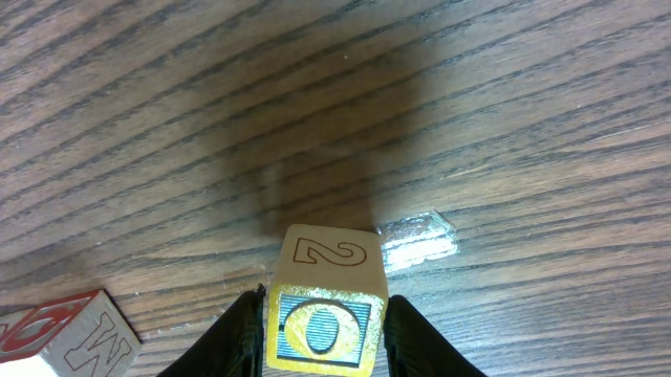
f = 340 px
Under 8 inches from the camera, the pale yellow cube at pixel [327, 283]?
Yep.
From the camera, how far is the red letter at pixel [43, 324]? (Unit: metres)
Seen from the camera, the red letter at pixel [43, 324] lies at a depth of 0.116 metres.
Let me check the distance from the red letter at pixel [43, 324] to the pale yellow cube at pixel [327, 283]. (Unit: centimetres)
Measured point to point, the red letter at pixel [43, 324] and the pale yellow cube at pixel [327, 283] are 10.4 centimetres apart.
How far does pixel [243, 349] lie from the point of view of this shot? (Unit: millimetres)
From the lens, pixel [243, 349] is about 73 millimetres away.
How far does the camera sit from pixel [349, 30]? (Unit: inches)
From the viewpoint of this photo, pixel [349, 30] is 3.5 inches away.
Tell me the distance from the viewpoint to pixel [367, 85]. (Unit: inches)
The depth of pixel [367, 85] is 3.7 inches.
